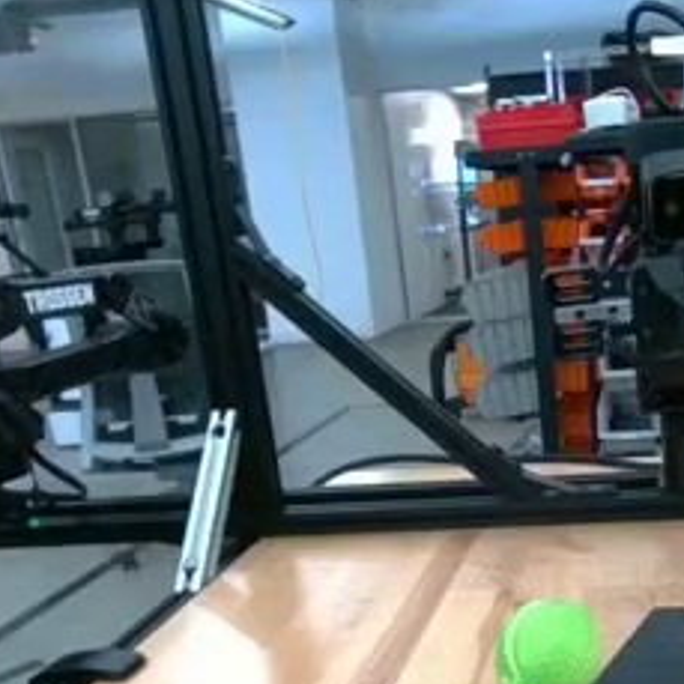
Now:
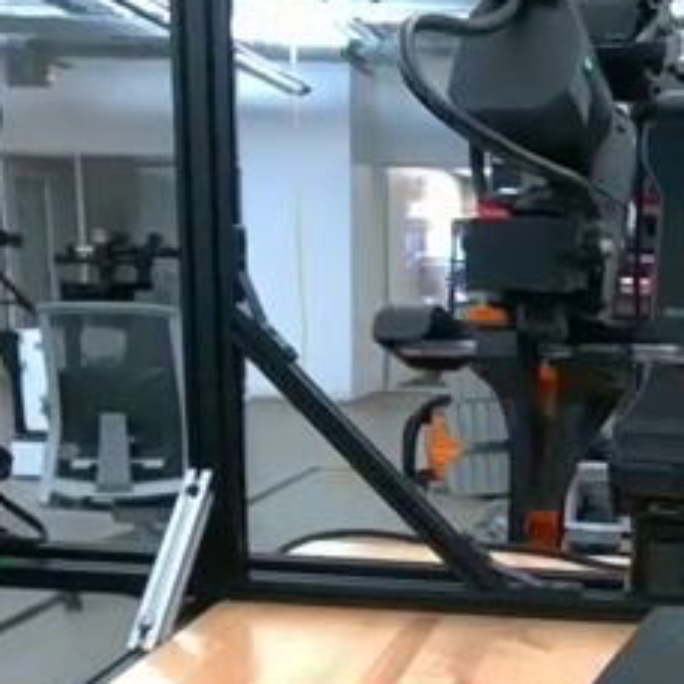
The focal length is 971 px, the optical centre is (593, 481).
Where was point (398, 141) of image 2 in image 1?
[390, 66]
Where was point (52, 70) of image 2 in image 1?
[33, 32]
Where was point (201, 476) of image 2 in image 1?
[225, 416]
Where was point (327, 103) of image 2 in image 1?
[313, 34]
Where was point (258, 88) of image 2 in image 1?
[242, 25]
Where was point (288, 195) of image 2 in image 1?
[285, 134]
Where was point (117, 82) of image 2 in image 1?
[101, 37]
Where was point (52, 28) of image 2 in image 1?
out of view
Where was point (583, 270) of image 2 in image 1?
moved
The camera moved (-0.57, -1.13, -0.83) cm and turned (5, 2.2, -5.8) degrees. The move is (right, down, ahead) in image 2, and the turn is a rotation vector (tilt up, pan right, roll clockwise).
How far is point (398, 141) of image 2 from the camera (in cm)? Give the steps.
Match in image 1: (390, 66)
Lens distortion: small
With the camera's turn undone = (390, 66) rotated by (-5, -2.2, 5.8) degrees = (396, 140)
Disparity in x = 396 - 398 = -2 px, too small to triangulate
Estimated depth: about 481.8 cm
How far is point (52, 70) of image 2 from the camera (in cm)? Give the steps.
Match in image 1: (33, 32)
Lens distortion: too large to triangulate
Estimated depth: about 464.5 cm
